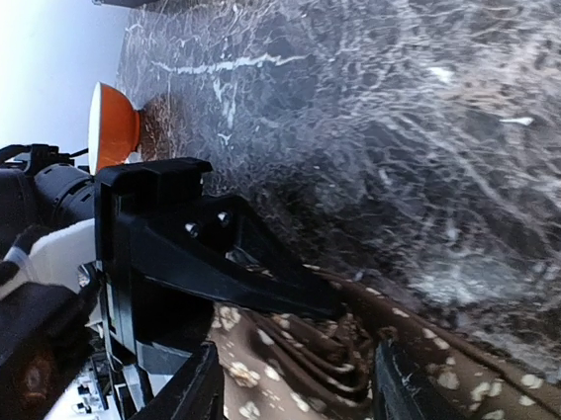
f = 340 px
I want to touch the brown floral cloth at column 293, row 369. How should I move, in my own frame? Shift 0.1cm left, 1.0cm down and 0.3cm forward.
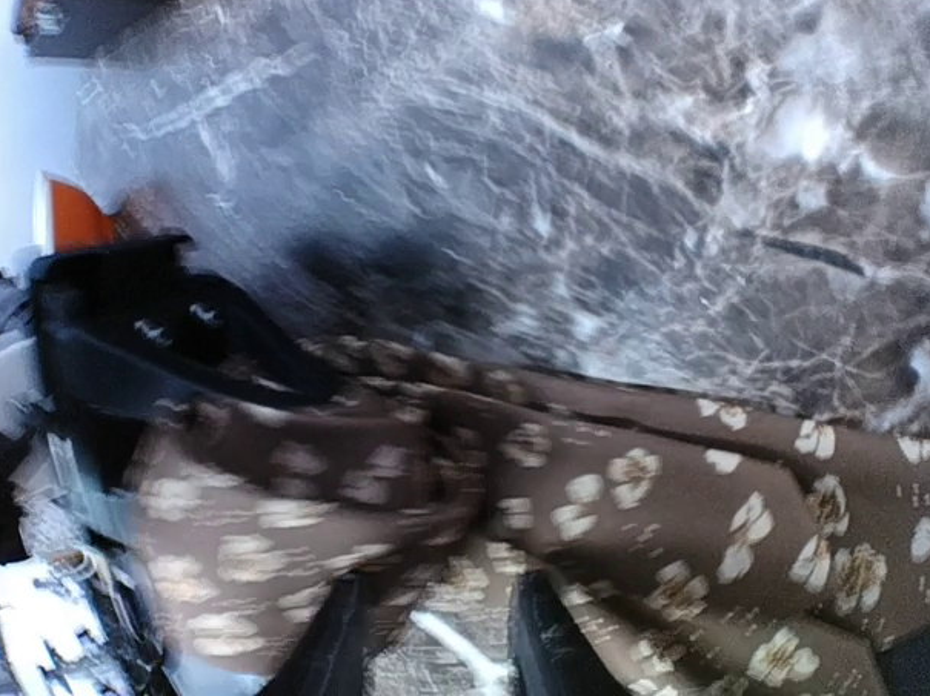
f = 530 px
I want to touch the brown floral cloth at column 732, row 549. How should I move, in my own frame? Shift 4.6cm right, 2.6cm up and 1.4cm back.
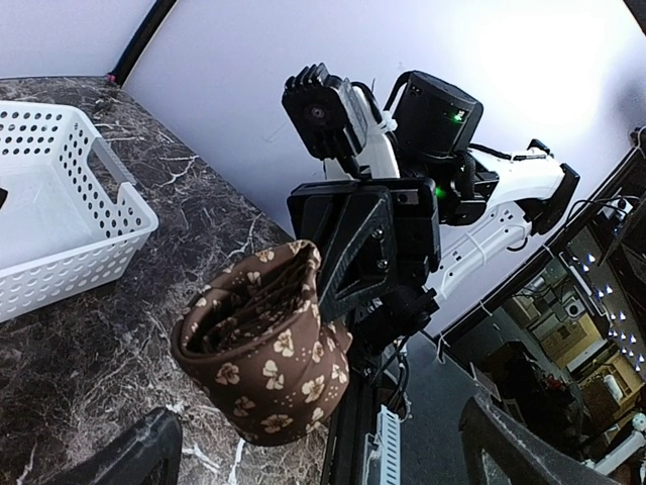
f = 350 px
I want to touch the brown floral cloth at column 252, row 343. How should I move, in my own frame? Shift 2.4cm left, 0.8cm up and 3.0cm forward.
